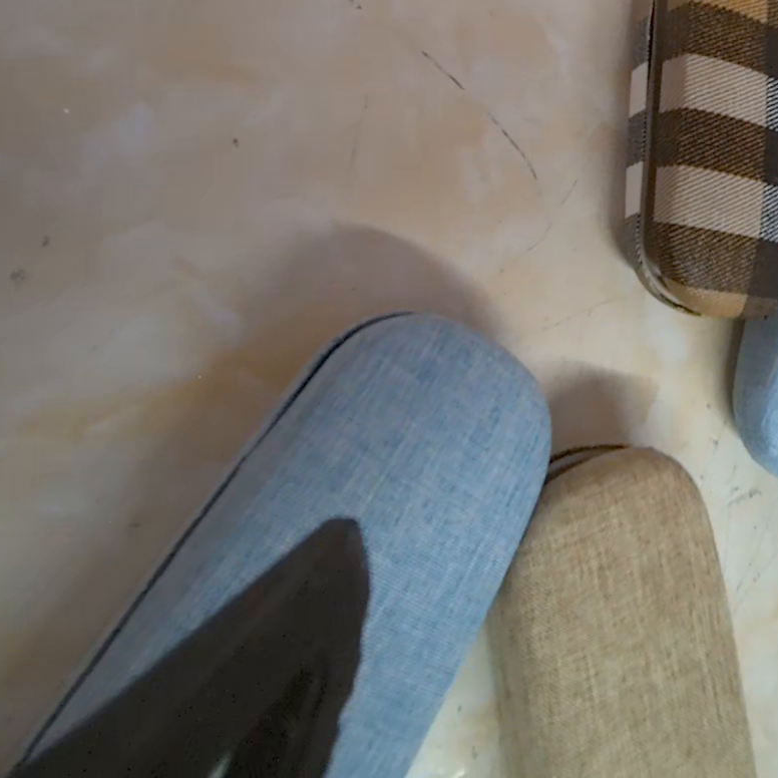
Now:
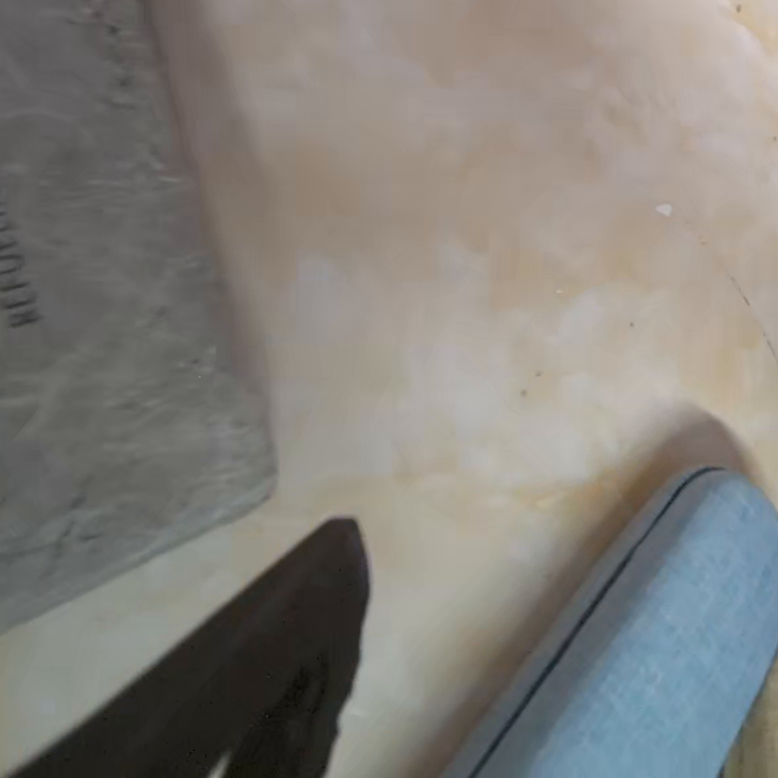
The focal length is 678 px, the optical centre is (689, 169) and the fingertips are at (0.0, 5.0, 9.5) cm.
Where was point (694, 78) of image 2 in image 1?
out of view
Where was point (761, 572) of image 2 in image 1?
[469, 439]
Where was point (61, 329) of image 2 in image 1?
out of view
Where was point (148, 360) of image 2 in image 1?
out of view
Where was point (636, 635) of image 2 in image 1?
[217, 587]
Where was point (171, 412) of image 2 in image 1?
out of view
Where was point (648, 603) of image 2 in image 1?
[243, 535]
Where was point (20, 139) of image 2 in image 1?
out of view
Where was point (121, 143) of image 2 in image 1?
out of view
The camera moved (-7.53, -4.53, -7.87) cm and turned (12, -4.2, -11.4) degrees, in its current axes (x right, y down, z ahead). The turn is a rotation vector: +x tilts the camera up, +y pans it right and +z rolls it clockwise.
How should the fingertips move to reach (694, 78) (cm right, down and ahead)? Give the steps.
Match in image 1: out of view, so can't triangulate
Estimated depth ≈ 28.9 cm
Right of the camera ≈ 0.2 cm
Down from the camera ≈ -3.6 cm
From the fingertips = (right, down, depth) - fingertips = (0.2, -3.6, 28.9) - (0.0, 5.0, 9.5) = (0.2, -8.6, 19.4) cm
Would closing now pinch that exact spot? no
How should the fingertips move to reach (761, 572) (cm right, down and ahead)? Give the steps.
Match in image 1: (469, 439)
Lens distortion: small
Corrected for the turn = (469, 439) rotated by (-12, 4.2, 11.4) degrees = (435, 560)
Shift in x = 435 - 761 = -326 px
Pixels from centre = 435 - 689 = -254 px
Depth = (focal length * move right - pixels from centre * move ahead) / shift = (678 * (-7.53) - (-254) * (-7.87)) / (-326) = (-5105.34 - 1998.98) / (-326) = -7104.32 / (-326) = 21.8 cm
Right of the camera ≈ 2.3 cm
Down from the camera ≈ 12.2 cm
From the fingertips = (right, down, depth) - fingertips = (2.3, 12.2, 21.8) - (0.0, 5.0, 9.5) = (2.3, 7.2, 12.3) cm
Would closing now pinch that exact spot? no
